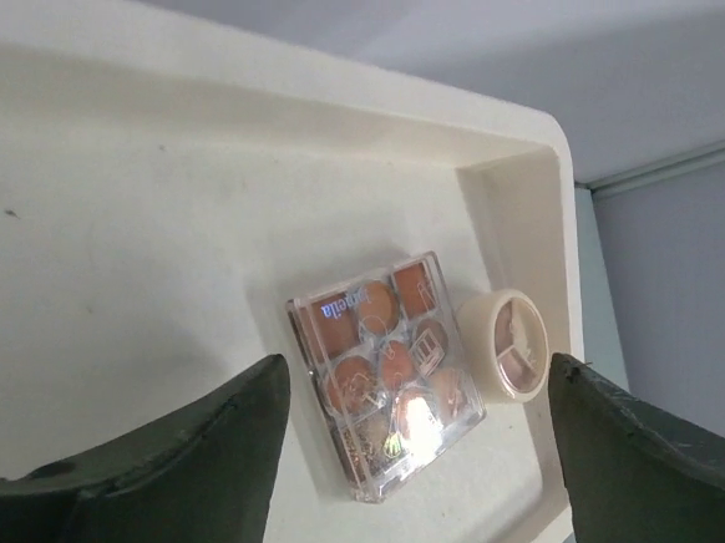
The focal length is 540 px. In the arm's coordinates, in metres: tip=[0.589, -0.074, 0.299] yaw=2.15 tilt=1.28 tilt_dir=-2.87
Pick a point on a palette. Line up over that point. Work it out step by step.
Palette: at (379, 336)
Where the gripper would land: (343, 376)
Gap right in the picture ≈ 0.013 m
Gap up in the picture ≈ 0.015 m
Picture right, in the arm's axes = (cos(yaw), sin(yaw)) = (cos(2.15), sin(2.15)) = (-0.547, 0.837)
Picture up, in the arm's axes = (-sin(yaw), cos(yaw)) = (-0.837, -0.547)
Move = gap right × picture right + gap up × picture up = 0.013 × (-0.547, 0.837) + 0.015 × (-0.837, -0.547) = (-0.020, 0.003) m
Goal = tip + move = (0.589, -0.074) + (-0.020, 0.003) = (0.569, -0.071) m
Length of the move = √((-0.020)² + 0.003²) = 0.02022 m
Already lined up (within 0.02 m)? 0.02022 ≥ 0.02, so no
